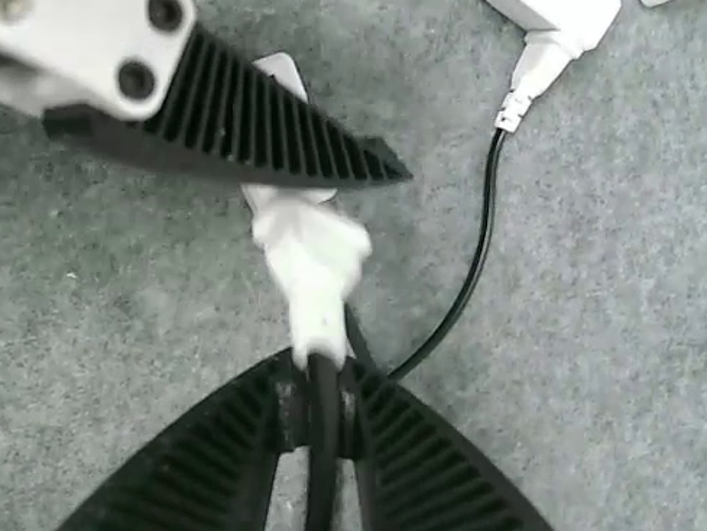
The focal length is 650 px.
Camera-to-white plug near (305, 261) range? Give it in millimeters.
124
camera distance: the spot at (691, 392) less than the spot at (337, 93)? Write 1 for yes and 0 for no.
0
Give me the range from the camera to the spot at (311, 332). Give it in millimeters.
120
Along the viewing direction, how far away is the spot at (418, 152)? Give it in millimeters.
246
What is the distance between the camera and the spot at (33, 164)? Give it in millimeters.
208
